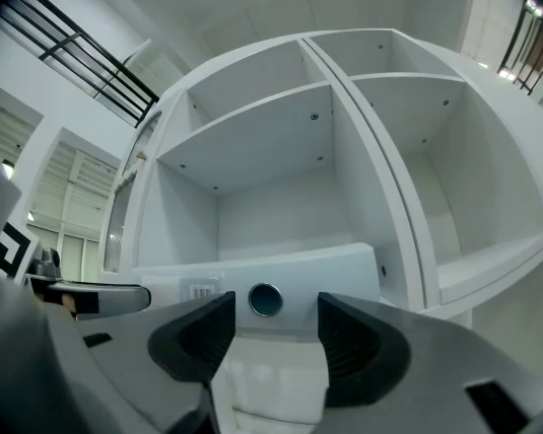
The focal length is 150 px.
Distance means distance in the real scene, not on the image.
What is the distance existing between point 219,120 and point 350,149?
0.758ft

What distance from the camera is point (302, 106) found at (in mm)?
229

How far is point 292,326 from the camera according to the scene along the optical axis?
92 millimetres

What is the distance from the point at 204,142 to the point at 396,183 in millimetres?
331

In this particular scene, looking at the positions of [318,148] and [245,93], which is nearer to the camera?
[318,148]

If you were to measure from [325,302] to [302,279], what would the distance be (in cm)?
2.2

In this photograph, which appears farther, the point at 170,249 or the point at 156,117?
the point at 156,117

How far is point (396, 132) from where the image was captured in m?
0.264

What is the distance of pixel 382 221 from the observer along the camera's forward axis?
0.141 m

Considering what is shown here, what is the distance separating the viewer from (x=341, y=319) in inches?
2.44

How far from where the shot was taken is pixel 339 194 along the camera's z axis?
0.377 m

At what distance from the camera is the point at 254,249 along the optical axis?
0.420 metres

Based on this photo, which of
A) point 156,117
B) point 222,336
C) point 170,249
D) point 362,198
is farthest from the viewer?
point 156,117

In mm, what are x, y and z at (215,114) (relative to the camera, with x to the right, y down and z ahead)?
(-222, -407, 525)

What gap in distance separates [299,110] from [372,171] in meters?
0.178

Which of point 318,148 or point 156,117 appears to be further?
point 156,117

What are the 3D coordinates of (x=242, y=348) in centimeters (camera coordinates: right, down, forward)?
(-8.8, 37.9, 35.5)

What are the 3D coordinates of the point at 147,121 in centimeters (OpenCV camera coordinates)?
(-47.4, -36.8, 44.0)

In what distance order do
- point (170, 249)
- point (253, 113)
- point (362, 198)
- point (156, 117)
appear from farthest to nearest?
point (156, 117), point (170, 249), point (253, 113), point (362, 198)

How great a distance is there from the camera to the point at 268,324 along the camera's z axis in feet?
0.312

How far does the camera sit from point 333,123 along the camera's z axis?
0.257 meters

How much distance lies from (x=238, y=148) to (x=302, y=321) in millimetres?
332

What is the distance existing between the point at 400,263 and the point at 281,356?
39.9cm
